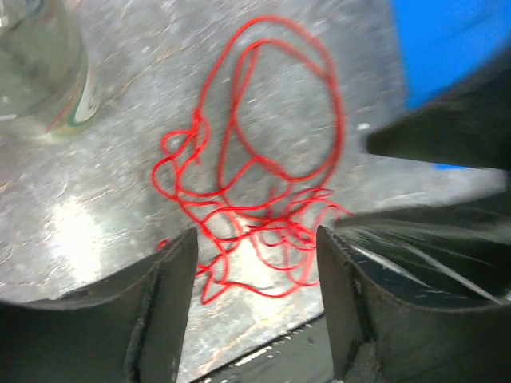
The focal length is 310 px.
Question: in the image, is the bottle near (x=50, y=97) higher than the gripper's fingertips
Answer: yes

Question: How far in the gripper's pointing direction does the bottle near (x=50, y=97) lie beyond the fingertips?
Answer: 0.031 m

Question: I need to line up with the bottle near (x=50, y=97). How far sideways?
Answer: left: 0.084 m

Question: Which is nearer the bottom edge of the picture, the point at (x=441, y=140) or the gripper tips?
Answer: the gripper tips

